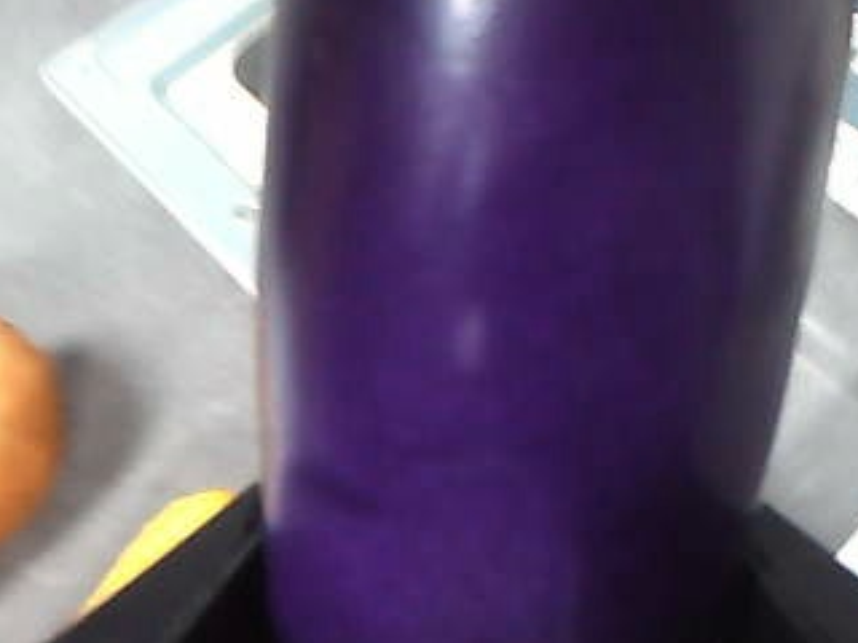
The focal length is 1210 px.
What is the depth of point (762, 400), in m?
0.091
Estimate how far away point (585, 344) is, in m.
0.079
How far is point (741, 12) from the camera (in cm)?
7.6
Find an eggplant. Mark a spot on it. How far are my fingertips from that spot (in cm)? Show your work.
Where the fingertips would meet: at (494, 516), depth ≈ 12.3 cm
Eggplant: at (561, 30), depth ≈ 7.3 cm
Ahead = object depth − fingertip depth = 7.3 − 12.3 = -5.0 cm
Right of the fingertips ≈ 0.4 cm
Down from the fingertips ≈ -4.2 cm
Total distance = √(ahead² + right² + down²) = √((-5.0)² + 0.4² + (-4.2)²) = 6.5 cm
